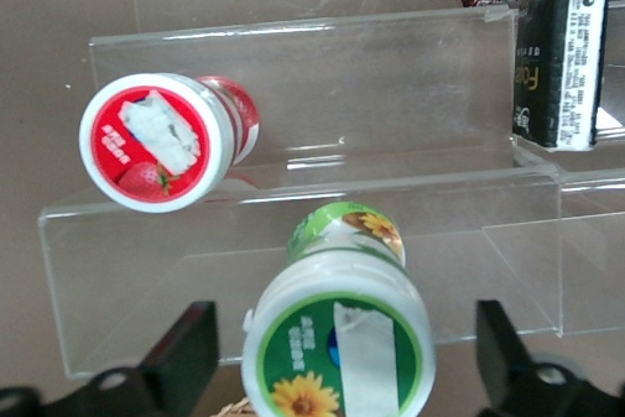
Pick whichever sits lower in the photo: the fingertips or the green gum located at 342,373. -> the green gum located at 342,373
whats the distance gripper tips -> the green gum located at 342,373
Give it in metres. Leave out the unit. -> 0.03
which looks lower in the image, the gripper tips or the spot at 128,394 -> the spot at 128,394
